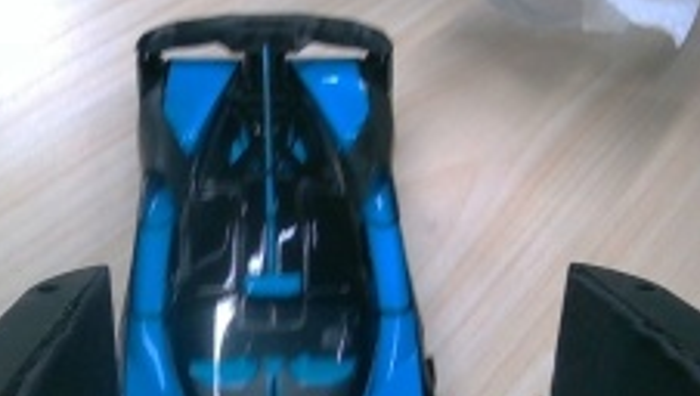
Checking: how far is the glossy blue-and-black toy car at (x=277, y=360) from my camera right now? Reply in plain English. The glossy blue-and-black toy car at (x=277, y=360) appears at a camera distance of 13.5 cm.
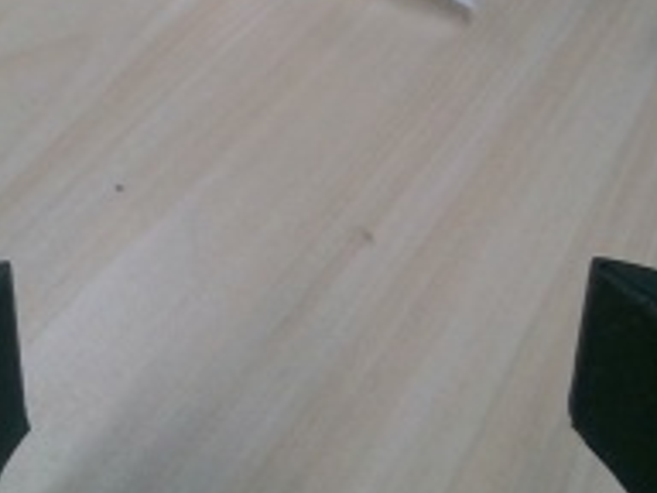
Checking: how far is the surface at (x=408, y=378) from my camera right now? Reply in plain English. The surface at (x=408, y=378) appears at a camera distance of 16.2 cm.
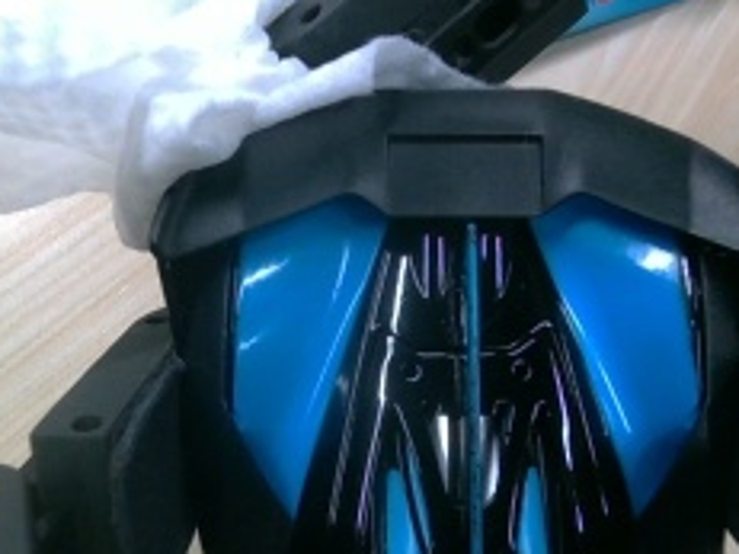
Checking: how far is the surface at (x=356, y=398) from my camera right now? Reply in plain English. The surface at (x=356, y=398) appears at a camera distance of 7.5 cm.
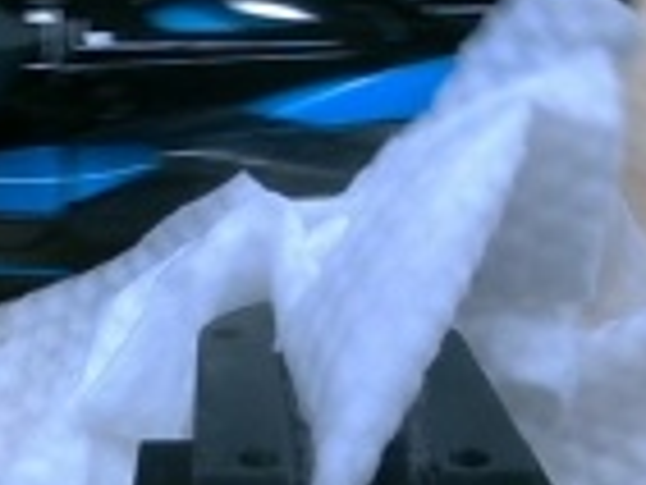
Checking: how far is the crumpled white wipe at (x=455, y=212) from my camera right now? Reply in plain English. The crumpled white wipe at (x=455, y=212) appears at a camera distance of 7.5 cm.
